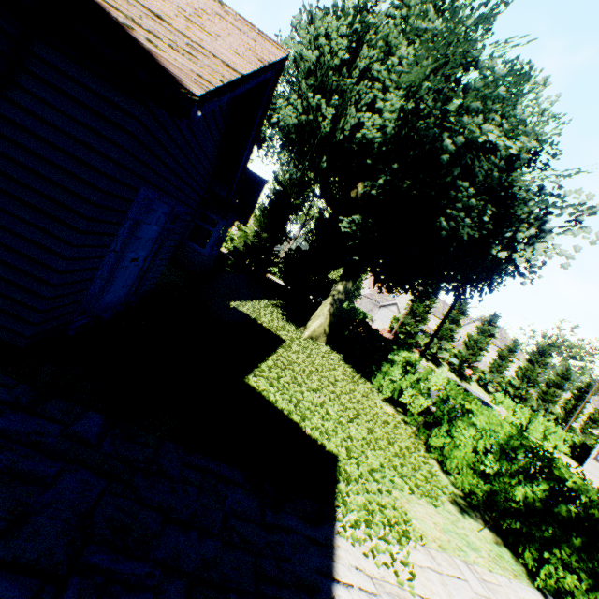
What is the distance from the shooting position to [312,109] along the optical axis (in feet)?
30.0

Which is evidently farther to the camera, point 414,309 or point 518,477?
point 414,309

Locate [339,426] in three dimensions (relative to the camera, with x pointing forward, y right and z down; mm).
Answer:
(6066, 806, 2569)

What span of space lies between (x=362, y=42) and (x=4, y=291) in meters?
11.0

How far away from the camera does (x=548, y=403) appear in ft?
159

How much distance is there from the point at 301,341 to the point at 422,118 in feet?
26.6

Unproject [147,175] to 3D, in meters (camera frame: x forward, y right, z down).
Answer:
(3.96, -2.01, -1.64)

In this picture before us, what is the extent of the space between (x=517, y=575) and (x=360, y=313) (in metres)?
52.0

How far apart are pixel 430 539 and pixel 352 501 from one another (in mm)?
1336

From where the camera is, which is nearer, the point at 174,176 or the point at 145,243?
the point at 174,176

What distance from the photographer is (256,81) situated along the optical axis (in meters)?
4.43

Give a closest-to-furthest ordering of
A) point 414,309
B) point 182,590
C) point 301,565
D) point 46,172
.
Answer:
point 182,590, point 301,565, point 46,172, point 414,309

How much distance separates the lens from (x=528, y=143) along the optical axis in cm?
670

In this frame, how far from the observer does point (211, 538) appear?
2.55m

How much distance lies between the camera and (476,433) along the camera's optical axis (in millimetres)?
6613

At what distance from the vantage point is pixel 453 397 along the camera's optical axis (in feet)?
24.7

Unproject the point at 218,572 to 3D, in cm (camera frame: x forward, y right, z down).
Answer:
(234, -63, 213)

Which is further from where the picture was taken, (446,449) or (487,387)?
(487,387)

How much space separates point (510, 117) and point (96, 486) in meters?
9.37

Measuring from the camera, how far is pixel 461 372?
45906 mm

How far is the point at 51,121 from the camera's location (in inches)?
119

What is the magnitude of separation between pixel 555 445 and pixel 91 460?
124 ft

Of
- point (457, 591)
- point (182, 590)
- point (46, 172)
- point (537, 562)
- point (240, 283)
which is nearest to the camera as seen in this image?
point (182, 590)
